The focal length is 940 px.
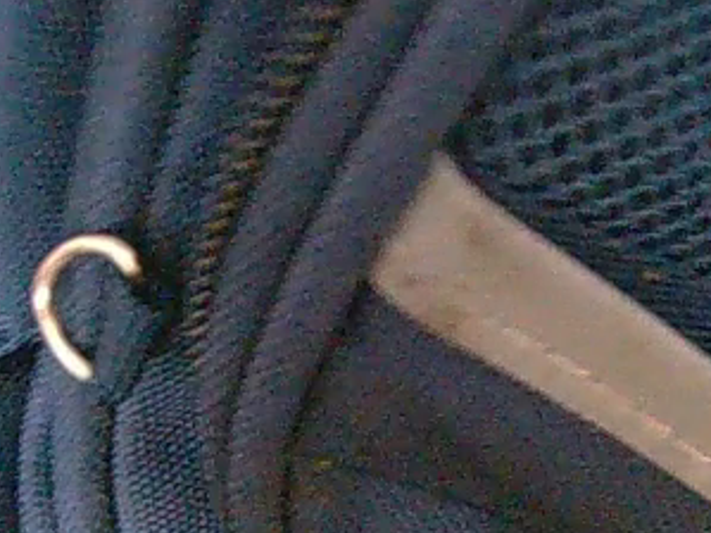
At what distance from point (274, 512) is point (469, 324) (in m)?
0.03

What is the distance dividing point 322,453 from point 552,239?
0.03m

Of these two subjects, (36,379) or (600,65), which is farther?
(36,379)

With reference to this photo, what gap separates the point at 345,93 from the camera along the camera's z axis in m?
0.08

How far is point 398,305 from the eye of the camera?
80 millimetres

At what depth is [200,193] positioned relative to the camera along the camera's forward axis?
0.271 feet

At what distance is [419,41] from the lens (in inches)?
2.87

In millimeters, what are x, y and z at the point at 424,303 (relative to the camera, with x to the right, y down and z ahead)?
(6, 3, 79)

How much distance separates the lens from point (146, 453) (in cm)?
9.0

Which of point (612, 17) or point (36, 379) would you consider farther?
point (36, 379)

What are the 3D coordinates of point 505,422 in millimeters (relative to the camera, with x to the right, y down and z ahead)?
(13, 14, 81)

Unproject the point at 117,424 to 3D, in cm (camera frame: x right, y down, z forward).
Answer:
(-2.3, 1.5, 9.1)

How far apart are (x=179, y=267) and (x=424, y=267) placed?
22mm

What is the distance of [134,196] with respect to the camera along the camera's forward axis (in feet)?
0.28

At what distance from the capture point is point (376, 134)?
75mm

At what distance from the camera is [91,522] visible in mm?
93

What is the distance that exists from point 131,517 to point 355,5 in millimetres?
52

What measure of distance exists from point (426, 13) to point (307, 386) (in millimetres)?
33

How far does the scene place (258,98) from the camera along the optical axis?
0.08 meters
